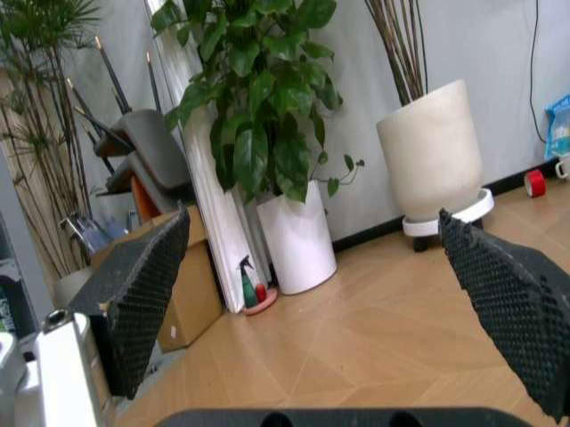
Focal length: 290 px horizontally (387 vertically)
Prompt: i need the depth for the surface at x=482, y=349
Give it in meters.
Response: Estimated at 0.681 meters.

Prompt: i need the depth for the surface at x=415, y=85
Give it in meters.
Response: Estimated at 1.354 meters.

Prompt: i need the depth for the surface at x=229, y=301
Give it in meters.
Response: Estimated at 1.753 meters.

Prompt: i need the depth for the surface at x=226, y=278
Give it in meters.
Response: Estimated at 1.727 meters.

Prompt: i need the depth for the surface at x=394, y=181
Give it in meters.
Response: Estimated at 1.409 meters.

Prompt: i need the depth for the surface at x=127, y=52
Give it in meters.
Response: Estimated at 2.218 meters.

